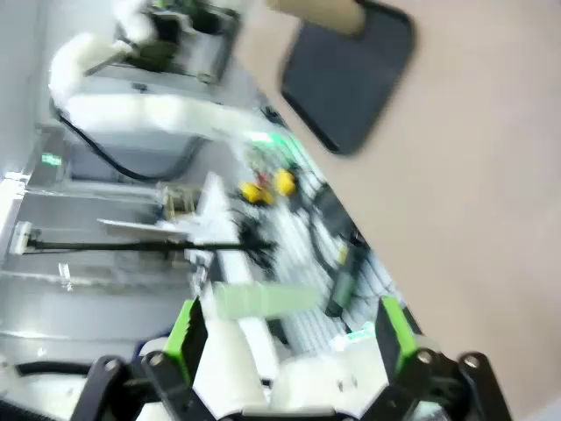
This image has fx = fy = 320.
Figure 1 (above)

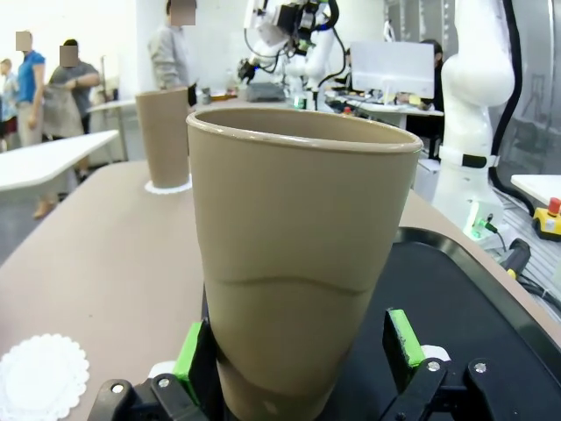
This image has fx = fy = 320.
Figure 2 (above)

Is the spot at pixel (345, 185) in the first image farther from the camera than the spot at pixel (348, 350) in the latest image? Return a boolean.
true
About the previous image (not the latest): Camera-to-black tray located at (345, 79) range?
50.5 centimeters
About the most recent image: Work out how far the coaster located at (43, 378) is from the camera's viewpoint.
16.9 centimeters
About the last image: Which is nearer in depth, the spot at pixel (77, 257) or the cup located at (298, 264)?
the cup located at (298, 264)
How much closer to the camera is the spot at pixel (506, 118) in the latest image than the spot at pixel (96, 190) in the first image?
291.8 centimeters
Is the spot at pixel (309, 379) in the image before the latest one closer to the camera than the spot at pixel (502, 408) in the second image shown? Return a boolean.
false
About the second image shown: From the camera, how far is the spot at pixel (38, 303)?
24.3 centimeters
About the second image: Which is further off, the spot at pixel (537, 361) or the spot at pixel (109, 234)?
the spot at pixel (109, 234)
